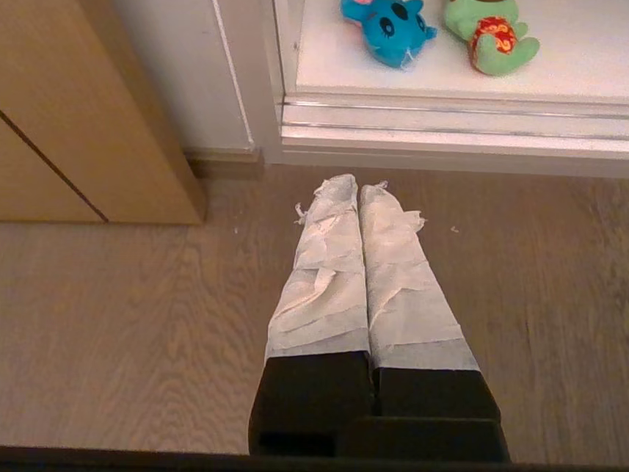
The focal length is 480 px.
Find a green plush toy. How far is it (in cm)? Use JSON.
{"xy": [481, 14], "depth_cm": 79.0}
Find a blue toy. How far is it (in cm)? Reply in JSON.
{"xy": [390, 21], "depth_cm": 77.0}
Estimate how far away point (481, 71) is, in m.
0.819
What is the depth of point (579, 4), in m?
0.889
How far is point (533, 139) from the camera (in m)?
0.785
